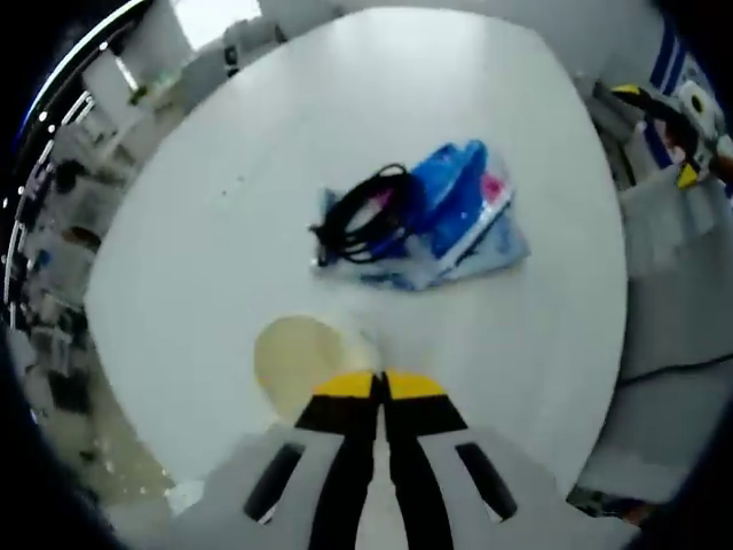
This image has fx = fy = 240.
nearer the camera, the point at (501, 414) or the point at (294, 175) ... The point at (501, 414)
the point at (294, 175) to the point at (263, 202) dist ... 5.6cm
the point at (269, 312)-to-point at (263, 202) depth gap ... 5.7cm
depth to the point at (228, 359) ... 22.5cm
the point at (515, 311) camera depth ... 21.2cm
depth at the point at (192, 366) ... 22.4cm
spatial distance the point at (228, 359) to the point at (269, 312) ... 7.9cm
